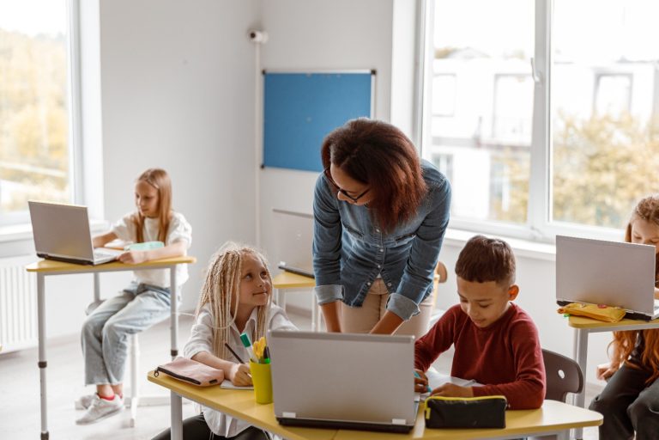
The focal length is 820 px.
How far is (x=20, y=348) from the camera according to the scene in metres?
4.30

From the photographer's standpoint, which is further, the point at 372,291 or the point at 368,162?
the point at 372,291

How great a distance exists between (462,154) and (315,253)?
223 centimetres

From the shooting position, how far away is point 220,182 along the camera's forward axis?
5.23 metres

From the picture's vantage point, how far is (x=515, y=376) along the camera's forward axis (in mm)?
2115

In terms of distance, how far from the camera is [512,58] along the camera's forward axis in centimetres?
431

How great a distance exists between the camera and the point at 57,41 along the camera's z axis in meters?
4.60

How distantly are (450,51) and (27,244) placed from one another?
2502 mm

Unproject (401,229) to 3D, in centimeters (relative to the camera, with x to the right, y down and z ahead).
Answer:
(20, 3, 234)

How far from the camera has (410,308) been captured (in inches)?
92.0

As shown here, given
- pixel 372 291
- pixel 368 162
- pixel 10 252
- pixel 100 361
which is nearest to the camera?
pixel 368 162

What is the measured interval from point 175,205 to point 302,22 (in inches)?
53.0

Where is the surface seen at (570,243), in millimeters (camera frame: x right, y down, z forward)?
(781, 77, 2676)

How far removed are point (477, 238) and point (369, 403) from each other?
0.63 metres

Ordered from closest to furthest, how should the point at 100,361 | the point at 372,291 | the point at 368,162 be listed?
1. the point at 368,162
2. the point at 372,291
3. the point at 100,361

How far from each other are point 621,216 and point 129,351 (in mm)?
2426

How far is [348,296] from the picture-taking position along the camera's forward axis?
8.23 feet

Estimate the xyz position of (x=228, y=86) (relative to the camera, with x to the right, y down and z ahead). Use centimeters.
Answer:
(-64, -84, 520)

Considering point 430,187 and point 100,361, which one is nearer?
point 430,187

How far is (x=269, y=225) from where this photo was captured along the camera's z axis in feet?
17.6

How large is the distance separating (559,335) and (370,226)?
195cm

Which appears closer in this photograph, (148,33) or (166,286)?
(166,286)

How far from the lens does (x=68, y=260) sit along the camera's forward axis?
336 cm
